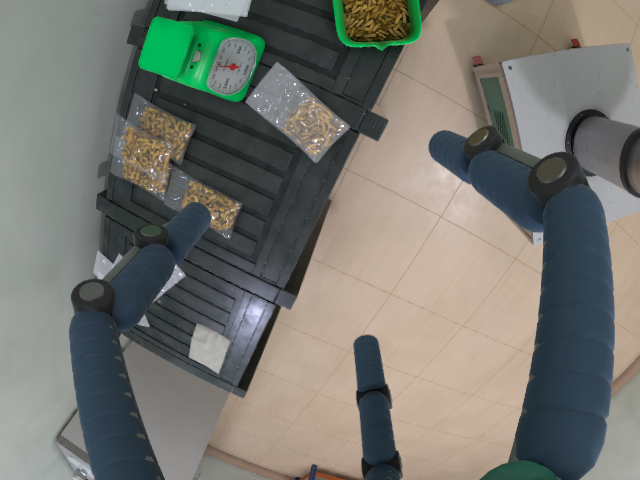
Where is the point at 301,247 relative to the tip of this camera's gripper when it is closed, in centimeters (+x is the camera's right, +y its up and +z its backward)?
(-4.3, -1.2, -45.5)

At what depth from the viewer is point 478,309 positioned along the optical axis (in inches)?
52.63

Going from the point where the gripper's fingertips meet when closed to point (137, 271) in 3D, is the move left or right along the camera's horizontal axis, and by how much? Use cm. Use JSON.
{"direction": "left", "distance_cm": 6.9}

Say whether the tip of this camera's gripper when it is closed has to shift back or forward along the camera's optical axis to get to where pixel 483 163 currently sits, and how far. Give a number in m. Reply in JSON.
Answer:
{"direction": "back", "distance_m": 0.075}

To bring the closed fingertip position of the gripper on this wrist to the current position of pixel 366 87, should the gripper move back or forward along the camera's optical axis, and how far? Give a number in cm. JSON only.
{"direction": "forward", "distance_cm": 31.5}

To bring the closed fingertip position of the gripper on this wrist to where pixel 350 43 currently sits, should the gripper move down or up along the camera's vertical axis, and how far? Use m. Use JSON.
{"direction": "up", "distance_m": 0.285}

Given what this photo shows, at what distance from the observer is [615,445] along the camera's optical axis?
1.161 metres

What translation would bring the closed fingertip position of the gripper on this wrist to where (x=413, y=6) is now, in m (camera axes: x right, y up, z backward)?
(0.128, 0.342, -0.216)

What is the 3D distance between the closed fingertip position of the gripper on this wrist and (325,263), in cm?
118.4

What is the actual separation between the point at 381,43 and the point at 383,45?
0.081ft

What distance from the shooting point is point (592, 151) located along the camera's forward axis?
60.1 centimetres

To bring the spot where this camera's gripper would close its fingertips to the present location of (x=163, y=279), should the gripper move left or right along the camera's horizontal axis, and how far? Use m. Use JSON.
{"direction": "left", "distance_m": 0.064}

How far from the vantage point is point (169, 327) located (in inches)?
30.89

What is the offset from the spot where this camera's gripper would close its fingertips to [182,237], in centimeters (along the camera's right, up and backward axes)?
(-6.5, 0.3, 3.9)

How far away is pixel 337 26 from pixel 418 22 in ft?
0.384

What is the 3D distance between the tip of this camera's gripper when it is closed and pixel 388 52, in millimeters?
421

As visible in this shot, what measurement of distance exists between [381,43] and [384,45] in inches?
1.02

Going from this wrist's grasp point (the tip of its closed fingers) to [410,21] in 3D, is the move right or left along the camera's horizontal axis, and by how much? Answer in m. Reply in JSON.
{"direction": "right", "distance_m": 0.130}

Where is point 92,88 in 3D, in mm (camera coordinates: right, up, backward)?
(-519, 345, -571)

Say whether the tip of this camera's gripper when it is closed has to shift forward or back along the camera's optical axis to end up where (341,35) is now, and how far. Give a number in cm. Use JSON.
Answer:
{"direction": "forward", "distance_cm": 24.4}
